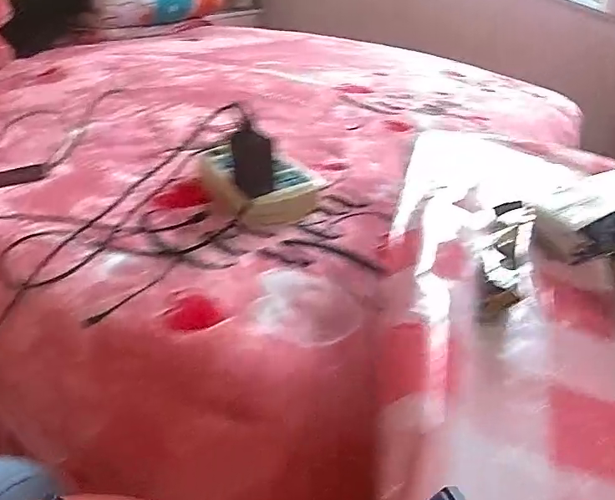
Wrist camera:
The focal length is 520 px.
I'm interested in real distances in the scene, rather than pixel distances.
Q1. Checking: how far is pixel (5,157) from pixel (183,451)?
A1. About 664 mm

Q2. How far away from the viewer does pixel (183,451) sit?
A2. About 322 mm

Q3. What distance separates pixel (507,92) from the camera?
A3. About 1351 mm

